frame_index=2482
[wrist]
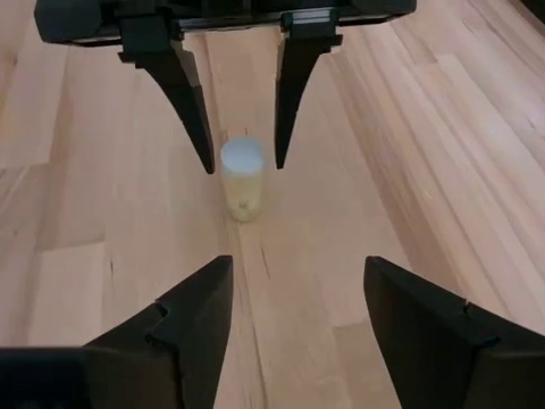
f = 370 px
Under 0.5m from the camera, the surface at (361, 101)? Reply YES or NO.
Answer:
YES
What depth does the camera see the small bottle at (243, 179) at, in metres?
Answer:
0.229
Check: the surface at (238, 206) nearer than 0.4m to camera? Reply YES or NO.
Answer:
YES
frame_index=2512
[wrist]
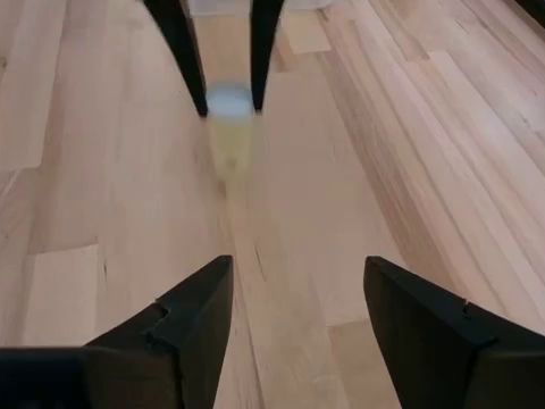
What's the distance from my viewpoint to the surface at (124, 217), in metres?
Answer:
0.267
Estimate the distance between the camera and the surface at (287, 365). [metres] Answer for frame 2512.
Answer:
0.216
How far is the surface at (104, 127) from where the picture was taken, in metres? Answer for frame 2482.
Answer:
0.315
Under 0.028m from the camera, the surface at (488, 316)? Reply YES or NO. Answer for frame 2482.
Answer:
NO
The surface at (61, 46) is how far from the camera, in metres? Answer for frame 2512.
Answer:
0.373
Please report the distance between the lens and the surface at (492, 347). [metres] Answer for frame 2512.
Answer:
0.058
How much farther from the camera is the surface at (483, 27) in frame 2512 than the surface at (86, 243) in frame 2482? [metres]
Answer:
0.167
